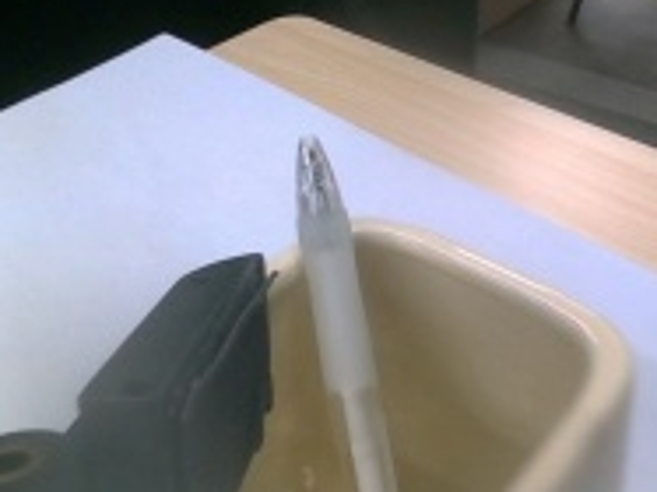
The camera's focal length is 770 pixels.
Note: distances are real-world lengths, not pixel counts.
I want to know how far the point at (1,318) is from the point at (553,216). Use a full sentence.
A string stretched from the point at (1,318) to the point at (553,216) would measure 24.9 centimeters.
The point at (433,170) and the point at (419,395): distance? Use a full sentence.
The point at (433,170) and the point at (419,395) sit about 19.0 centimeters from each other.
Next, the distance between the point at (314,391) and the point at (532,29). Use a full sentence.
Measured in 3D, the distance from the point at (314,391) to the point at (532,29) is 189.5 centimeters.
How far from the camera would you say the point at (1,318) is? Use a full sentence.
The point at (1,318) appears at a camera distance of 33.9 centimeters.
